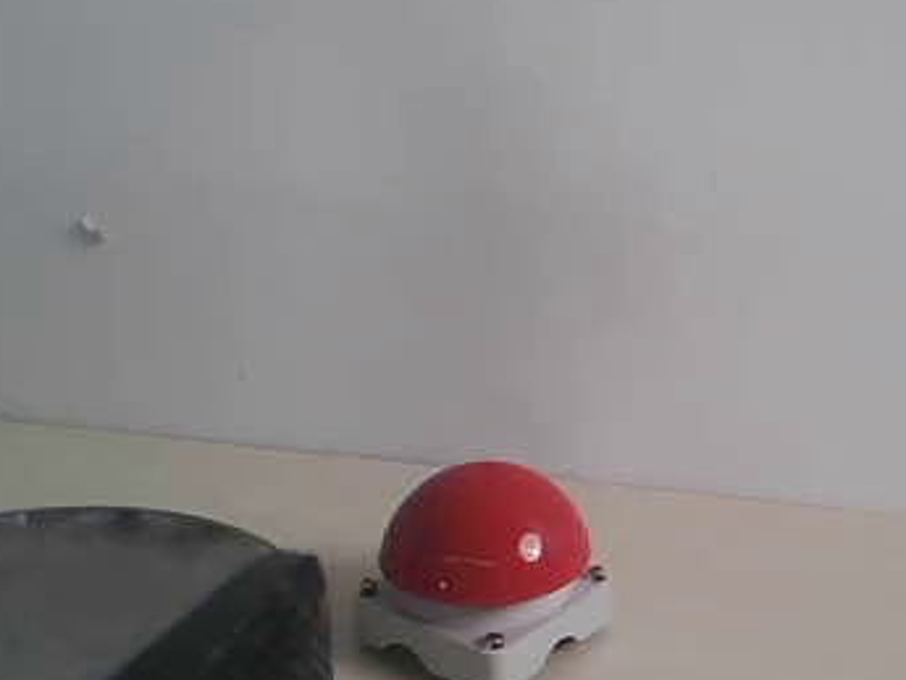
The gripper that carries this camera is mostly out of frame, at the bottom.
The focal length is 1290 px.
how much distance between gripper fingers and the red button located at (484, 531)
(in mm) Leave out the unit.
416
